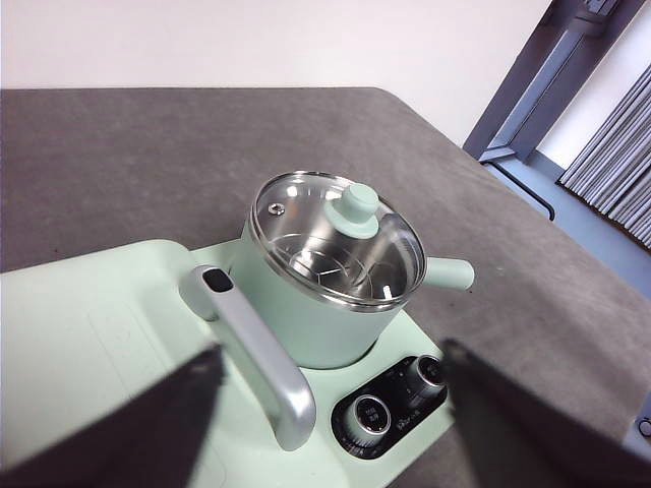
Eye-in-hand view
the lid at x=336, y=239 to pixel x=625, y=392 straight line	49.6 cm
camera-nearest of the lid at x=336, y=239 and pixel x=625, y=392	the lid at x=336, y=239
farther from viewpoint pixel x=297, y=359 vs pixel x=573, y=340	pixel x=573, y=340
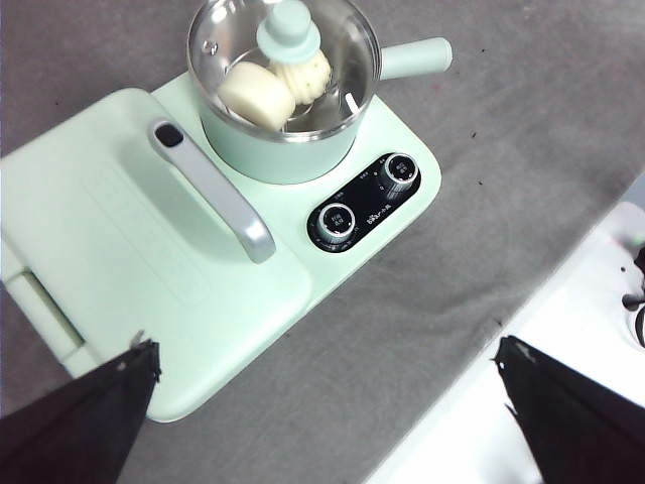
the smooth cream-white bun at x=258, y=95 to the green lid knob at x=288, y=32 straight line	5.5 cm
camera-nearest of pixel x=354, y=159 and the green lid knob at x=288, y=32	the green lid knob at x=288, y=32
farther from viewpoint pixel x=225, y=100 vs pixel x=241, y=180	pixel x=241, y=180
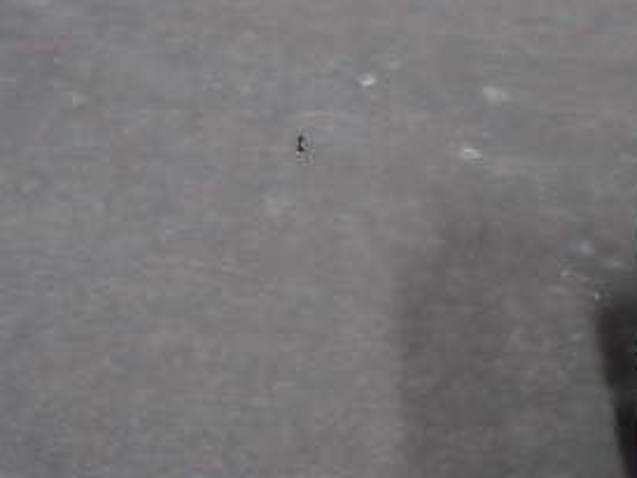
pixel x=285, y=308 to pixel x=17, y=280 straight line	9.0 cm
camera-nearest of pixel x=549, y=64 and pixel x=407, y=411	pixel x=407, y=411
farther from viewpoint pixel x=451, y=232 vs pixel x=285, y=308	pixel x=451, y=232
